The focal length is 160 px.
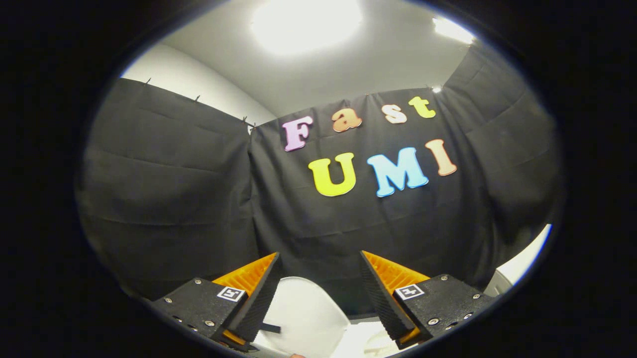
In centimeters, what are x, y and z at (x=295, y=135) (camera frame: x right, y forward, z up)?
(-24.5, 136.7, 50.4)

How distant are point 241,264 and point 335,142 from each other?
4.026ft

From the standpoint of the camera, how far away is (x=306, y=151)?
4.226ft

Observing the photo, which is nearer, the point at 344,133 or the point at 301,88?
the point at 344,133

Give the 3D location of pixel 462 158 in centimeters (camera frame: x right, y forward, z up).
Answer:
(107.0, 90.6, 24.3)

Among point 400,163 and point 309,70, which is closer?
point 400,163

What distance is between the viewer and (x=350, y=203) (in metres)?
1.086

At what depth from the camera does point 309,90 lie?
6.996 ft

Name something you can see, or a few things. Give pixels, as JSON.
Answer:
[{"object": "bright ceiling light", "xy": [306, 22]}]

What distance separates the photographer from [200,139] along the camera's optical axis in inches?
34.64

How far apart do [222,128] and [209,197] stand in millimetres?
741

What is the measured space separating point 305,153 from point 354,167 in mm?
415

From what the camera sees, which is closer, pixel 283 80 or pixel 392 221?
pixel 392 221

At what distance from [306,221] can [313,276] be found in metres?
0.486

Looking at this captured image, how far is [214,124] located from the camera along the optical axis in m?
1.058

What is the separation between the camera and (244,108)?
75.30 inches

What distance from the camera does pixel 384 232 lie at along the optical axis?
3.190ft

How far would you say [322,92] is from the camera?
217.6 cm
